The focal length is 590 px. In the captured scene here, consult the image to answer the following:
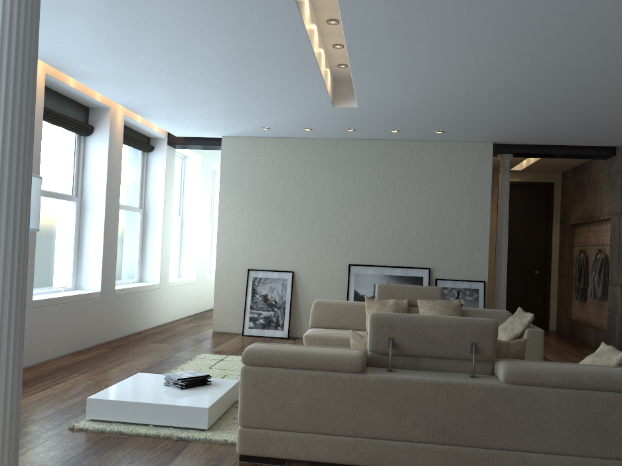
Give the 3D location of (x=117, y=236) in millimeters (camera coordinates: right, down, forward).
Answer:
(-2560, 44, 7793)

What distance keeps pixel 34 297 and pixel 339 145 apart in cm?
464

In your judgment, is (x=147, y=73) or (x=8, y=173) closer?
(x=8, y=173)

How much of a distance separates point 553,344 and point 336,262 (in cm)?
375

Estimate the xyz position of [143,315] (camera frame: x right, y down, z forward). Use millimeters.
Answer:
(-2493, 1232, 8724)

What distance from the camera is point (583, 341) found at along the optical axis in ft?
31.4

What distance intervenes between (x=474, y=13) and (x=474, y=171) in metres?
4.67

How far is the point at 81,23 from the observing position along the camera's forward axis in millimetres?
4581

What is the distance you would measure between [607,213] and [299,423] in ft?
23.2

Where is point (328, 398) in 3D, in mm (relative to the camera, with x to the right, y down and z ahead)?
(103, 991, 3522)

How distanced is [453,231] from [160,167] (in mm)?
4670

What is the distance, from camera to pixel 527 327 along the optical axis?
6.28 metres

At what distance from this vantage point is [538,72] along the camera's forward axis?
17.3ft

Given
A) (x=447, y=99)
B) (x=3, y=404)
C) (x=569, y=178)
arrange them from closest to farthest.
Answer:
1. (x=3, y=404)
2. (x=447, y=99)
3. (x=569, y=178)

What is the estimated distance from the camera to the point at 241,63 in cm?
539

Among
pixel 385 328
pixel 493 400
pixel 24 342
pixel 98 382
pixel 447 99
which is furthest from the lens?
pixel 447 99

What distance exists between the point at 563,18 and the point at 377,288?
12.8 feet

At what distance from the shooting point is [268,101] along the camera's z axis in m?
6.73

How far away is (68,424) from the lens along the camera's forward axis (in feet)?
13.7

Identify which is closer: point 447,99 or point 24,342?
point 24,342

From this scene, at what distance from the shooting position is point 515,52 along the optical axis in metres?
4.79

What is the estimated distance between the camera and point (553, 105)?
20.8 feet

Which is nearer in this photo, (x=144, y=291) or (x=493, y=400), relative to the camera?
(x=493, y=400)
